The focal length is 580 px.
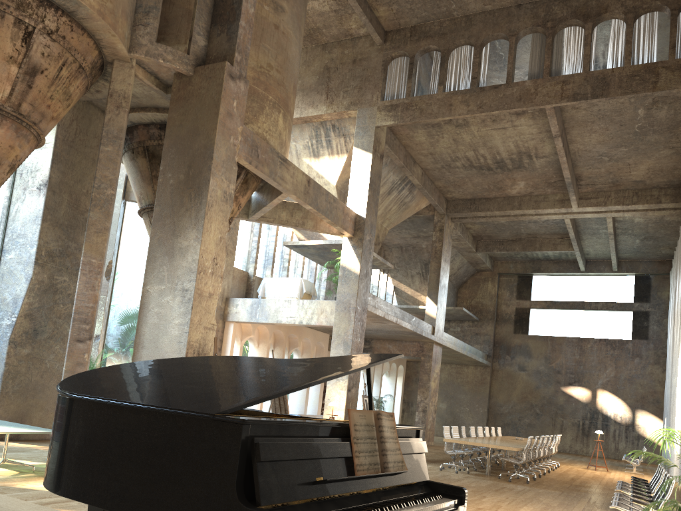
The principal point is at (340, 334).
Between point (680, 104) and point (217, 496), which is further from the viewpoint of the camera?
point (680, 104)

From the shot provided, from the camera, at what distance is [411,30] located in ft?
51.8

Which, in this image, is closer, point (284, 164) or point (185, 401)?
point (185, 401)

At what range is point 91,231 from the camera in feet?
29.7

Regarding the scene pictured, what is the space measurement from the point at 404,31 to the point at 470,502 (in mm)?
12803

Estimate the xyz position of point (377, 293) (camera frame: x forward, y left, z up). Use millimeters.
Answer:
(27690, -1749, 1933)

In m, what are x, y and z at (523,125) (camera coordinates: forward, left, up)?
(16.09, -5.04, 5.75)

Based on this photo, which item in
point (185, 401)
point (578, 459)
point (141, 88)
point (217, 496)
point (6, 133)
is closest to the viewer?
point (217, 496)

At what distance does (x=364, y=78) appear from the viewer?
16.2m

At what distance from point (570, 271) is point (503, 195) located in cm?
947

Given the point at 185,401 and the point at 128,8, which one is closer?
the point at 185,401

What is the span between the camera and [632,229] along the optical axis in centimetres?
2340

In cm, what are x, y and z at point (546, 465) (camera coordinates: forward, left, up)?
(1691, -596, -379)

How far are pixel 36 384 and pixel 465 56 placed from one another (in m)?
12.9

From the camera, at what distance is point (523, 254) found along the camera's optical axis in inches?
1130

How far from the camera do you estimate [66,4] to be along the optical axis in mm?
8056

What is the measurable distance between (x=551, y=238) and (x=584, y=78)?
12798 millimetres

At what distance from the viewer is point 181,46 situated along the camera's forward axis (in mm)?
11191

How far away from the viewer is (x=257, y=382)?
7.10 ft

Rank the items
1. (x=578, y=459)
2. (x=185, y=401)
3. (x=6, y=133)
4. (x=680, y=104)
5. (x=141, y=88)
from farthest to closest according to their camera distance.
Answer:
1. (x=578, y=459)
2. (x=680, y=104)
3. (x=141, y=88)
4. (x=6, y=133)
5. (x=185, y=401)

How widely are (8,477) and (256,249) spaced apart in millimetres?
12674

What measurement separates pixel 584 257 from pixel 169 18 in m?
22.6

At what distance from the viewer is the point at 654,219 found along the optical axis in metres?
22.0
